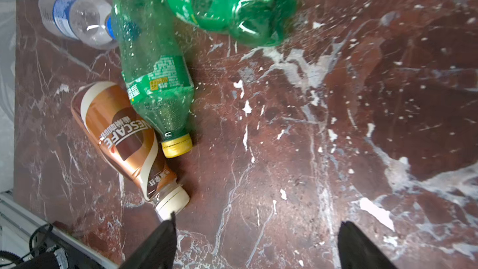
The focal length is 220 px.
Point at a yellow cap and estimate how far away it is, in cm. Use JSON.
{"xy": [175, 147], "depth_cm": 22.7}
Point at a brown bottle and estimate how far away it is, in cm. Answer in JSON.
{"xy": [119, 132], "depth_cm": 23.1}
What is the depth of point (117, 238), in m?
0.316
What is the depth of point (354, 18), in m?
0.174
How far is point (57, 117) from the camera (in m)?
0.398
